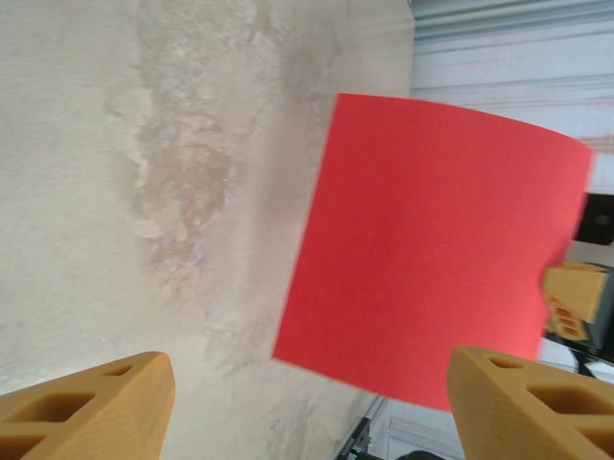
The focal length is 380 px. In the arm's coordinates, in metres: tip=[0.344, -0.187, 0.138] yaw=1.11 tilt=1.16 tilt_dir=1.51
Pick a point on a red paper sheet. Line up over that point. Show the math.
Red paper sheet: pixel (446, 205)
Going straight down, the gripper lands at: (27, 299)
Gap right in the picture ≈ 0.161 m
Gap up in the picture ≈ 0.036 m
Picture right, in the arm's axes = (cos(yaw), sin(yaw)) = (cos(1.11), sin(1.11)) = (0.445, 0.896)
Picture up, in the arm's axes = (-sin(yaw), cos(yaw)) = (-0.896, 0.445)
Move = gap right × picture right + gap up × picture up = 0.161 × (0.445, 0.896) + 0.036 × (-0.896, 0.445) = (0.039, 0.160) m
Goal = tip + move = (0.344, -0.187) + (0.039, 0.160) = (0.383, -0.027) m
Length of the move = √(0.039² + 0.160²) = 0.165 m
Lined up before moving (within 0.02 m)? 0.165 ≥ 0.02, so no
